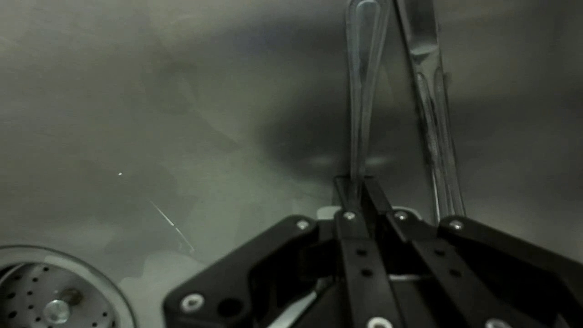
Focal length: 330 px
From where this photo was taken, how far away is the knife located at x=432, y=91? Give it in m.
about 0.158 m
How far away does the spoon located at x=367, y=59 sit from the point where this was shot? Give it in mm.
about 152 mm
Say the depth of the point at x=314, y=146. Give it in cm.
about 16.4 cm
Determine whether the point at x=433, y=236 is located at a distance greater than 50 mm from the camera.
yes
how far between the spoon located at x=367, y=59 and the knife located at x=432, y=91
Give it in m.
about 0.035 m
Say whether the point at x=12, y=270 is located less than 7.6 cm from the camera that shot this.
no
